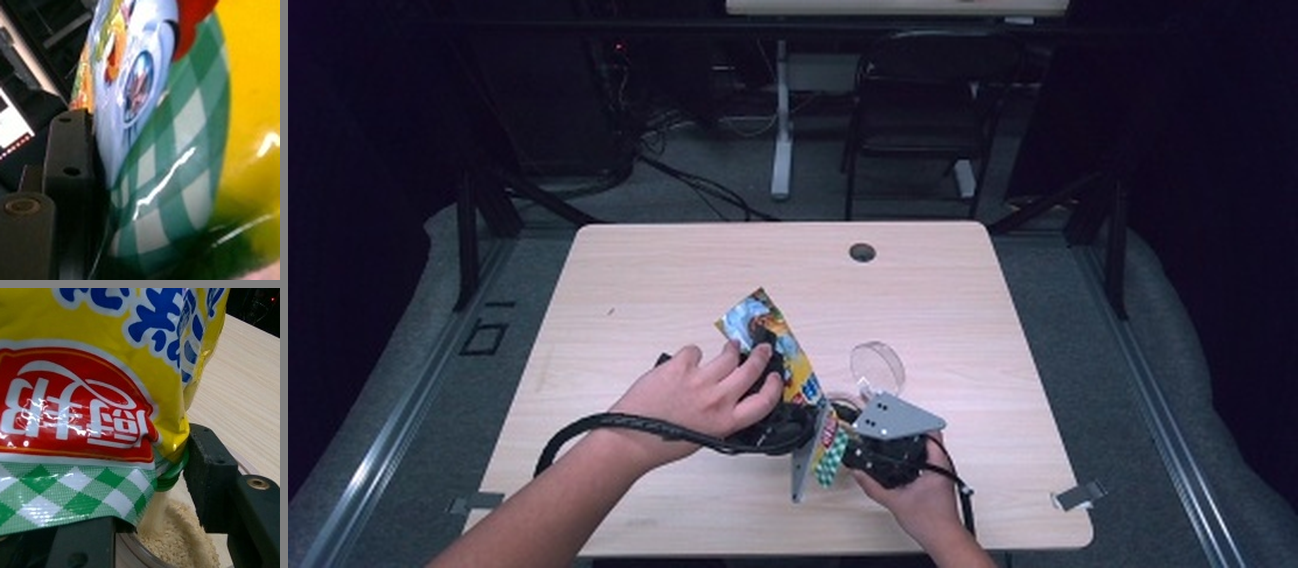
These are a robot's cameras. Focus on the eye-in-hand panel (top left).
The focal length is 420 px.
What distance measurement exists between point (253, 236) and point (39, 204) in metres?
0.043

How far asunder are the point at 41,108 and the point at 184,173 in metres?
1.904

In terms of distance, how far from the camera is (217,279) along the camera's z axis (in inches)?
2.43

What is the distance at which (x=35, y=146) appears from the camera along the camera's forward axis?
5.790ft

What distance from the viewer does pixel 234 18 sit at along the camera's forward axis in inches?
2.49

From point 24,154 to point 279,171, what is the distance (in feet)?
5.839

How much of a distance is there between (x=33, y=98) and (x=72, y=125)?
1787 mm

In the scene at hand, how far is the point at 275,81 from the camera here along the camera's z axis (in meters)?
0.057

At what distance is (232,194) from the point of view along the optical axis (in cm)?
6.0

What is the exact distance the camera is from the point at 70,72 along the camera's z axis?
6.167ft

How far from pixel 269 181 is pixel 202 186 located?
1.0 centimetres

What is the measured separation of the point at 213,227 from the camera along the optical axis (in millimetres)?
63

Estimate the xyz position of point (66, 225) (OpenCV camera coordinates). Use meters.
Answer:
(-0.017, 0.020, 0.096)

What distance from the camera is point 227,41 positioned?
0.209 feet

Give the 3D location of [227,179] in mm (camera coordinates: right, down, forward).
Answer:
(12, 5, 60)

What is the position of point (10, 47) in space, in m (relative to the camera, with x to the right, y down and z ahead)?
(-0.466, -0.334, 1.456)

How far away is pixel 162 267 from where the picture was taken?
7.0 centimetres

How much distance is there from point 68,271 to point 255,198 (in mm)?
55
